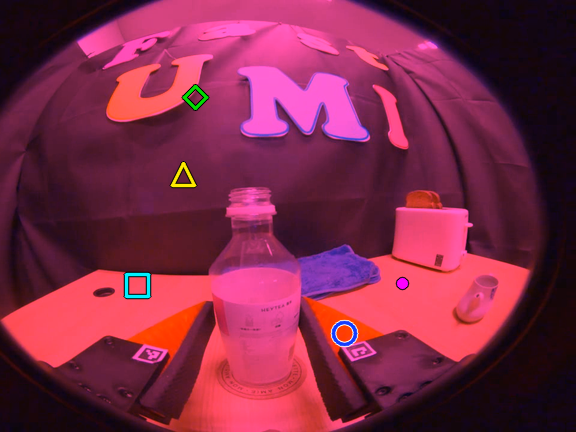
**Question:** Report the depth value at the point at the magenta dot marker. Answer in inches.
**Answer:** I'd estimate 14.3 inches.

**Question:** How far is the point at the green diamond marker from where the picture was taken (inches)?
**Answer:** Its depth is about 15.1 inches.

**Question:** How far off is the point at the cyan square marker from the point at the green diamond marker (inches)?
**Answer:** It comes to 23.1 inches.

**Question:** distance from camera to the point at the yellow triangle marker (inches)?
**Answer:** Somewhere near 15.5 inches.

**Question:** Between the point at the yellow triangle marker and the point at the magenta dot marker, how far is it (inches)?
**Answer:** roughly 23.3 inches

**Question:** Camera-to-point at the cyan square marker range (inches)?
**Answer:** It's 12.9 inches away.

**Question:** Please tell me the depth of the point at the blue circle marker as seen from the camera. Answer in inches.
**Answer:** Approximately 3.5 inches.

